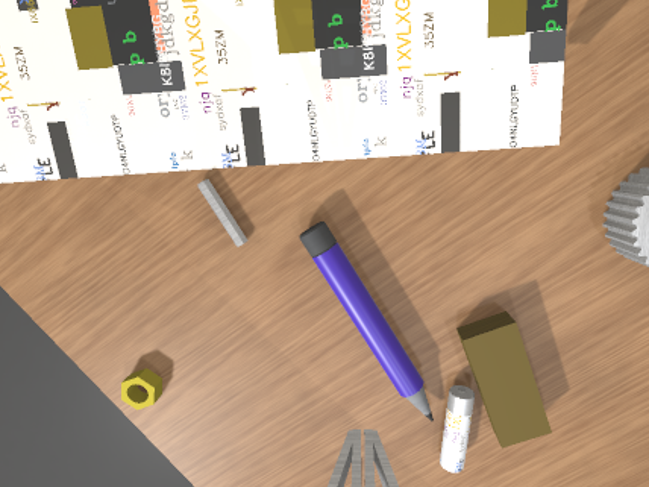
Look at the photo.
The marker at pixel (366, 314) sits 21.0 centimeters from the camera.
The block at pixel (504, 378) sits 21.1 centimeters from the camera.
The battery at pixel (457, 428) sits 22.2 centimeters from the camera.
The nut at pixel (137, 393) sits 24.7 centimeters from the camera.
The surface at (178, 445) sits 25.7 centimeters from the camera.
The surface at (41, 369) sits 127.7 centimeters from the camera.
